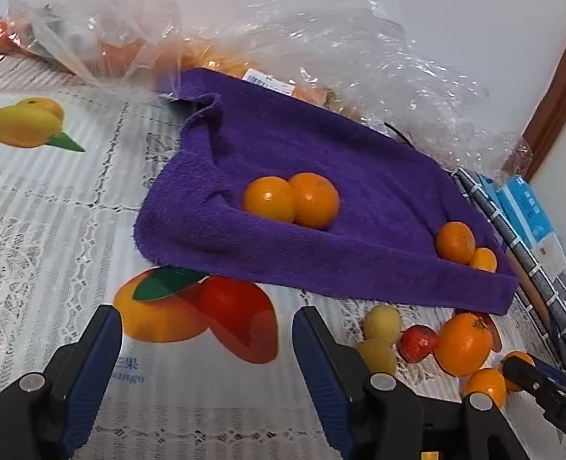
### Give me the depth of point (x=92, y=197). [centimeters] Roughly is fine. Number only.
18

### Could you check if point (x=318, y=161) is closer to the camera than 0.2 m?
No.

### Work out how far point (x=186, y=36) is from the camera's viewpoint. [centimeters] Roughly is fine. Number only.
38

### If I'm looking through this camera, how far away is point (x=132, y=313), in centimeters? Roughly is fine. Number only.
14

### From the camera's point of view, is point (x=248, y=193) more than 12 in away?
No.

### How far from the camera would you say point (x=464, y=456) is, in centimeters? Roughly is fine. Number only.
6

